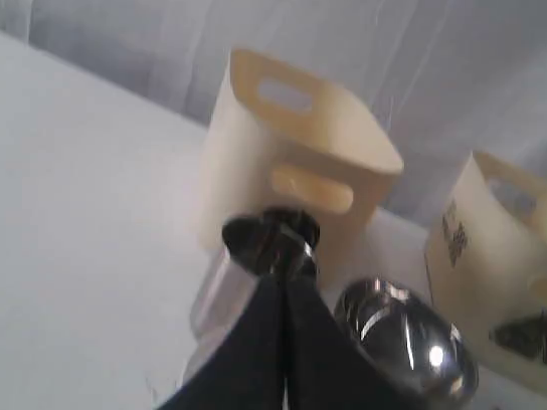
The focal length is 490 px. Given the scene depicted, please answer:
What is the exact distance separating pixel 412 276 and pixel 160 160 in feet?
1.127

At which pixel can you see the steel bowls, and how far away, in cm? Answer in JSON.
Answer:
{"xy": [405, 347], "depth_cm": 44.3}

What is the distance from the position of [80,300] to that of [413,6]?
1.838 ft

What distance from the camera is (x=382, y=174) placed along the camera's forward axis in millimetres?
423

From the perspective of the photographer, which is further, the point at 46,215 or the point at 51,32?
the point at 51,32

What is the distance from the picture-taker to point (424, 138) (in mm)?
752

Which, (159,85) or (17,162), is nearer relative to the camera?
(17,162)

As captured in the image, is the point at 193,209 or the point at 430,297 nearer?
the point at 193,209

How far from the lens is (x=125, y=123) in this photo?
2.078 feet

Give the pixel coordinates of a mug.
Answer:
(224,291)

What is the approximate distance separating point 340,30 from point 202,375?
68.7 centimetres

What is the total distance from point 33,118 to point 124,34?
263 mm

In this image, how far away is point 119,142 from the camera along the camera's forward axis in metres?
0.585

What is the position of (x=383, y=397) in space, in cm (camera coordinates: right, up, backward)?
(1.5, -2.7, -7.1)

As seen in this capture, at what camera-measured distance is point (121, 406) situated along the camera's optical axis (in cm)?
32.2

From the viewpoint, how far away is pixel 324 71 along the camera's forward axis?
0.729 metres

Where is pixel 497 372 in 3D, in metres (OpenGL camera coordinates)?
(0.234, -0.175, -0.532)

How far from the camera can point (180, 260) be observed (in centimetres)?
45.7

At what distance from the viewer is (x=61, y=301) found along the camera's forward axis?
364 millimetres
